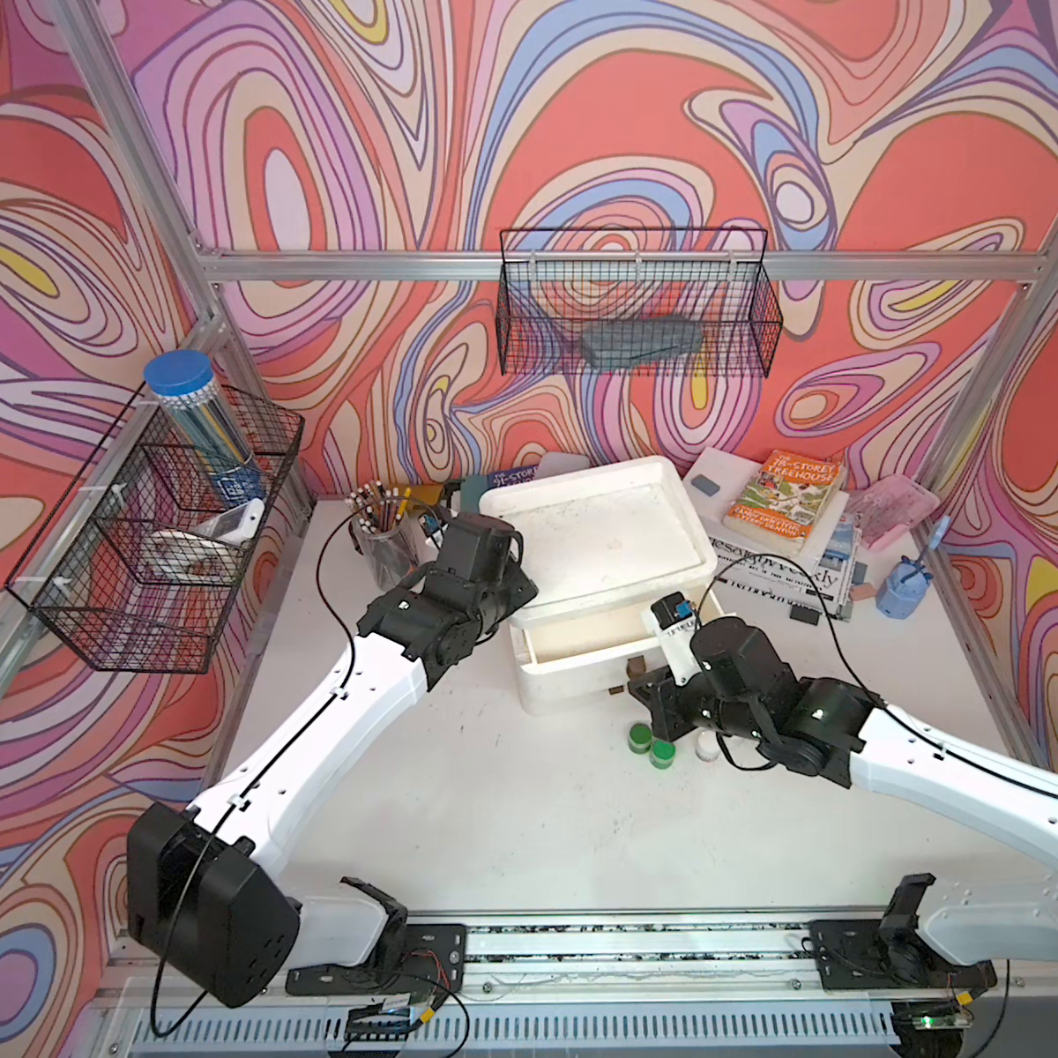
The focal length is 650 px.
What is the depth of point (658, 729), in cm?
67.6
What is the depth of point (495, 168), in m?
0.843
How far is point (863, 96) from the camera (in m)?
0.785
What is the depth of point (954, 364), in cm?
105.9
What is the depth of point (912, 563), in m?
0.991
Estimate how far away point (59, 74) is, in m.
0.711
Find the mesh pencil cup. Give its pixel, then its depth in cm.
(377, 510), 99.7 cm
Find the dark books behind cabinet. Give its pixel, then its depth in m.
(521, 473), 1.194 m
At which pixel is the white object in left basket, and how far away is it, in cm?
(209, 551), 72.1 cm
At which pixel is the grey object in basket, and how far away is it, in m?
(651, 336), 1.019 m
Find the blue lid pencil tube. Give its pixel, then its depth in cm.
(184, 383), 70.0 cm
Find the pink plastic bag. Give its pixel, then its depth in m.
(882, 510), 1.193 m
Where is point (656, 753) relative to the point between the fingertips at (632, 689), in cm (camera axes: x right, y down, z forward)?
4.0, 10.8, 10.5
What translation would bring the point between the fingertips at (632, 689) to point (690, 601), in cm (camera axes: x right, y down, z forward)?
5.3, -11.3, -10.2
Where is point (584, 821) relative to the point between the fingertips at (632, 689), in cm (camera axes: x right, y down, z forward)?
-5.7, 19.2, 8.4
